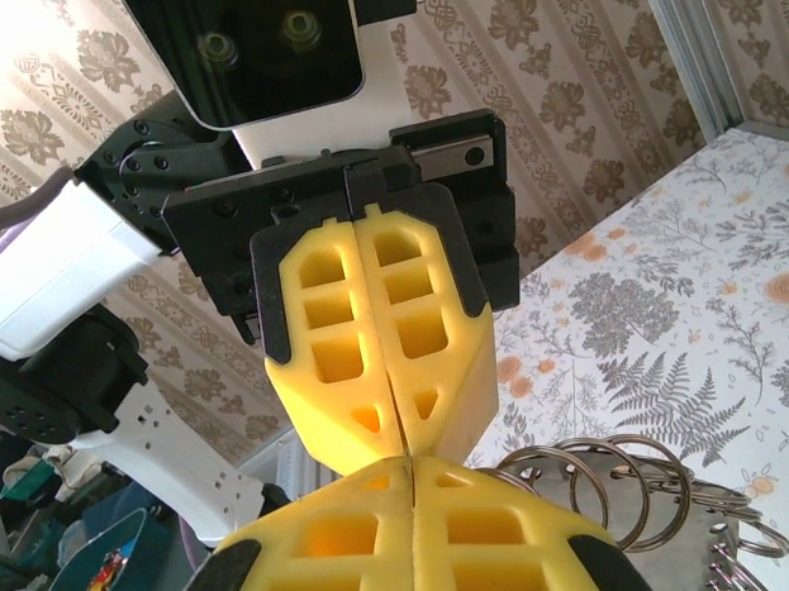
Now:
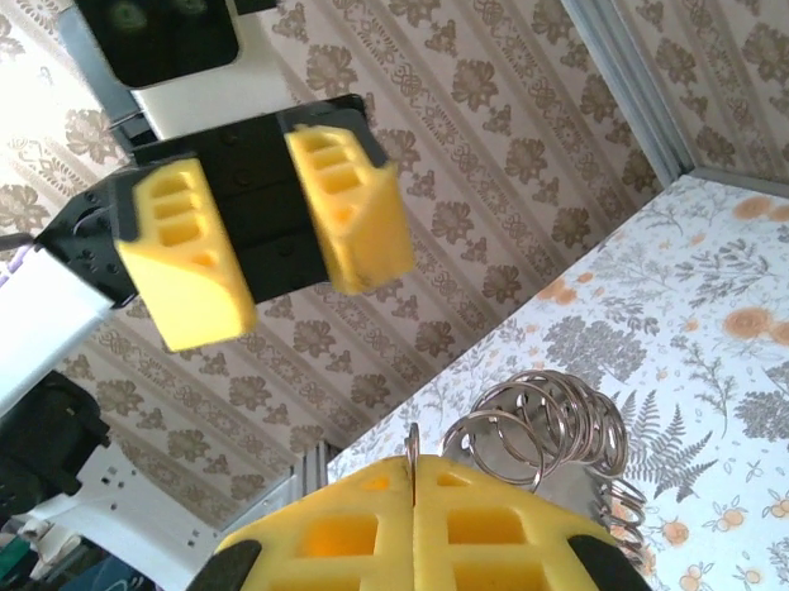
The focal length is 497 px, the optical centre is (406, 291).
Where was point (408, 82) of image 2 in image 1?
[442, 14]
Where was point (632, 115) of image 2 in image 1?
[681, 60]
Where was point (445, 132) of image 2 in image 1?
[478, 71]
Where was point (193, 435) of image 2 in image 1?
[209, 375]
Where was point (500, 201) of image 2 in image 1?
[532, 150]
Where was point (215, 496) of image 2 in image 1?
[231, 435]
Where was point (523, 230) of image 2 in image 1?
[554, 181]
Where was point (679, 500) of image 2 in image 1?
[705, 465]
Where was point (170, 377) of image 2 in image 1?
[187, 317]
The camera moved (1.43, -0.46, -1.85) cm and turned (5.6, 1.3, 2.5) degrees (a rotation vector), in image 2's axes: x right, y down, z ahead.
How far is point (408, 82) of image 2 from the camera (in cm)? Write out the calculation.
Match in image 1: (442, 14)
Lens distortion: small
Without the rotation = (442, 14) rotated by (-5.6, -1.3, -2.5) degrees = (419, 74)
Shift in x = 419 - 408 = 11 px
Pixels from centre = 419 - 406 = 13 px
Depth = (focal length * move right - pixels from centre * move ahead) / shift = (497 * 1.43 - 13 * (-1.85)) / 11 = (710.71 - (-24.05)) / 11 = 734.76 / 11 = 66.8 cm
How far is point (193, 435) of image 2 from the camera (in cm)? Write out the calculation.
Match in image 1: (209, 375)
Lens distortion: small
Without the rotation = (209, 375) rotated by (-5.6, -1.3, -2.5) degrees = (196, 436)
Shift in x = 196 - 193 = 3 px, too small to triangulate
Depth ~ 81.0 cm
